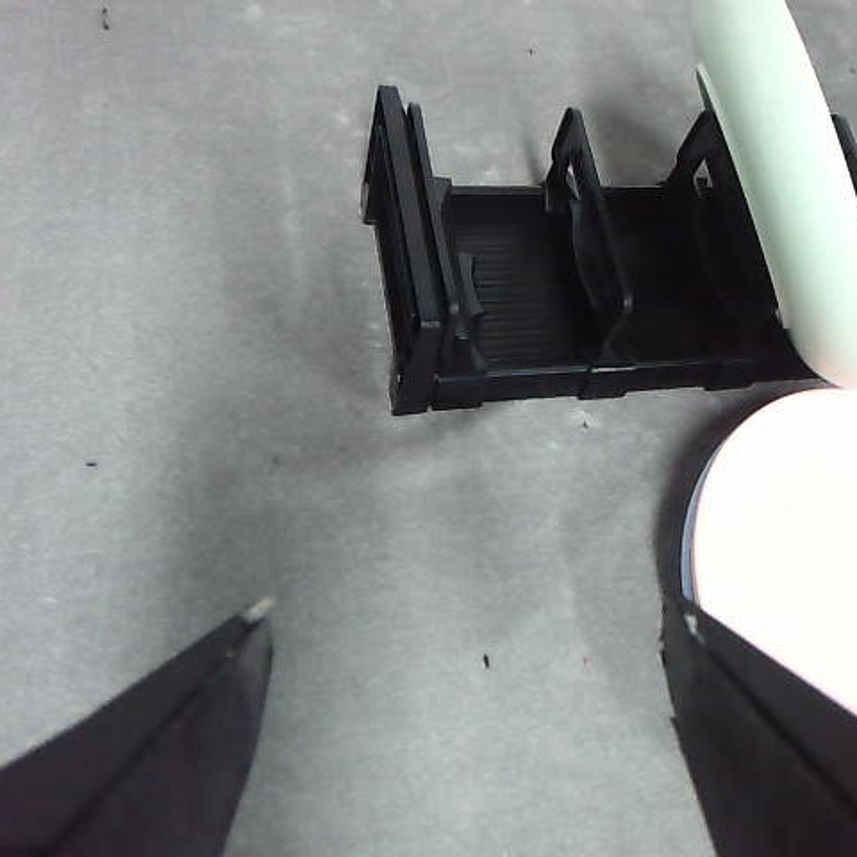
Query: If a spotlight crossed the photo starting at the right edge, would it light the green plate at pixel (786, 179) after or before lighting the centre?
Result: before
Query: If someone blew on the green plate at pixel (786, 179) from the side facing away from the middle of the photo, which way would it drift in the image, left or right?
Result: left
